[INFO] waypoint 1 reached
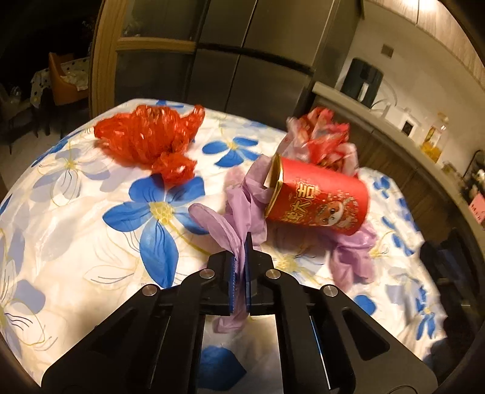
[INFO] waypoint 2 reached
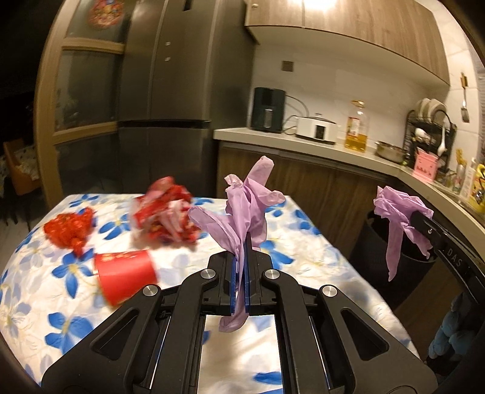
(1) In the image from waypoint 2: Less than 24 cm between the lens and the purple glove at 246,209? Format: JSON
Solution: {"answer": true}
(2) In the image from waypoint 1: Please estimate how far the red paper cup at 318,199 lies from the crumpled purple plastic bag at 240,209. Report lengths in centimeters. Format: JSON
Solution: {"answer_cm": 5.4}
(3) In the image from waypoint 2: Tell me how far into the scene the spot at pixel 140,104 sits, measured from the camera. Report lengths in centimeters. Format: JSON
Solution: {"answer_cm": 88.5}
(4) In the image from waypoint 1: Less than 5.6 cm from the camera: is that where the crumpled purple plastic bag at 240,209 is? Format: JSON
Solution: {"answer": false}
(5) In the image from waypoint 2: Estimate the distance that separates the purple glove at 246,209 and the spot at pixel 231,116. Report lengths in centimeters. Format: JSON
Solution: {"answer_cm": 109.1}
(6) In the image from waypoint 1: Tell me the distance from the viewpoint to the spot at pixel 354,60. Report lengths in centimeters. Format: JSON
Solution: {"answer_cm": 75.5}
